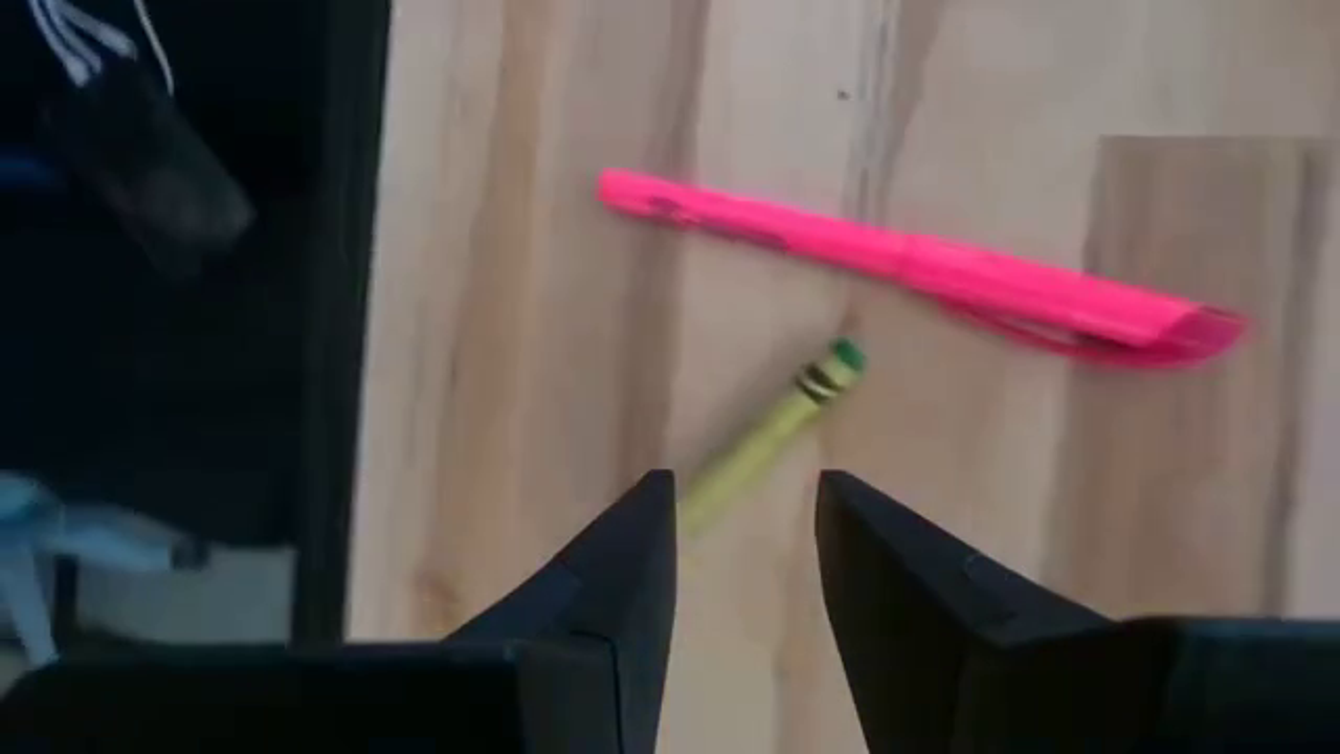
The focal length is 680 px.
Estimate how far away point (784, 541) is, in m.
0.165
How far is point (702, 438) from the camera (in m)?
0.170
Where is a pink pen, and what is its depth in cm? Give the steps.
Position in the image: (920, 267)
Edges: (598, 193), (1221, 351)
Span in pixels = √((1221 − 598)² + (351 − 193)²) = 643 px
Actual span ≈ 14.2 cm
Depth = focal length × actual span / span in pixels = 680 × 14.2 / 643 = 15.0 cm
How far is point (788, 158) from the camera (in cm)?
16.1
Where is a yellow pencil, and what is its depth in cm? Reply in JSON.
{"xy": [765, 436], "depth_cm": 16.3}
